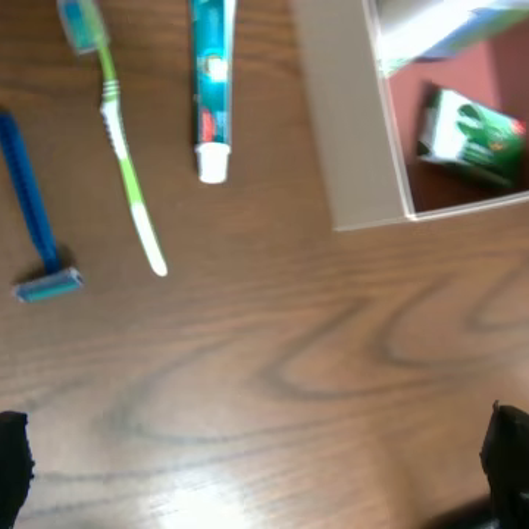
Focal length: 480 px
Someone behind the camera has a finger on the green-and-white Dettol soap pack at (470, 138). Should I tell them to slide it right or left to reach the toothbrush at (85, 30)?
left
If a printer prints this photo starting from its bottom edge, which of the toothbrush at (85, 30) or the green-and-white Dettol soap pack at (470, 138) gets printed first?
the green-and-white Dettol soap pack
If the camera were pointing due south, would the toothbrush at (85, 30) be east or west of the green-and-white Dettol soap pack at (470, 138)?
east
